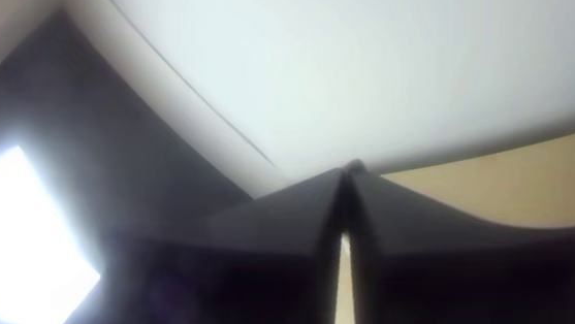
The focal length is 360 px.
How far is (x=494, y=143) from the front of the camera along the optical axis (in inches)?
29.99

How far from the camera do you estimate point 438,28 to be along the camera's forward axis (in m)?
0.603

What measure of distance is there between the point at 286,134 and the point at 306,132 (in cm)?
10.9

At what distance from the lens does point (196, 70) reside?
1.240 m

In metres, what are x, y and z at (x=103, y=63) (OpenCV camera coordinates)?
(-1.016, -0.467, 1.689)

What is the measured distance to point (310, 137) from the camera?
3.860 ft

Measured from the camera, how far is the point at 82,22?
1520mm

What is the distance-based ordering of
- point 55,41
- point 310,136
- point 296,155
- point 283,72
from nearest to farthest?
point 283,72 → point 310,136 → point 296,155 → point 55,41

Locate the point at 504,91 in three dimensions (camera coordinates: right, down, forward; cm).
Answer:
(45.1, -13.3, 63.1)

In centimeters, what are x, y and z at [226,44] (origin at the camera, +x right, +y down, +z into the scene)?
(-19.0, -34.2, 101.4)

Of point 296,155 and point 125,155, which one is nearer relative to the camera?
point 296,155

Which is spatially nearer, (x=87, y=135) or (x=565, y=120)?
(x=565, y=120)

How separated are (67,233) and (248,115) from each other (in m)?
1.130

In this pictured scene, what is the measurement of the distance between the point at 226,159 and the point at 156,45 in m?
0.696

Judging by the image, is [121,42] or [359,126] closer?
[359,126]

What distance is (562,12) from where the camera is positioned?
16.84 inches

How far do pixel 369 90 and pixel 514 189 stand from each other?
1.431 feet

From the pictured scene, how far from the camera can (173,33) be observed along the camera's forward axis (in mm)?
1132

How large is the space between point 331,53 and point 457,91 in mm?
311

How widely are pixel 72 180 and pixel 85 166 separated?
101 mm

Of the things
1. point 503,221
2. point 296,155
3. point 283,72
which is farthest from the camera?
point 296,155

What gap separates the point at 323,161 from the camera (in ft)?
4.151

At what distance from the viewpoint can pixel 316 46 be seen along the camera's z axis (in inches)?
32.45
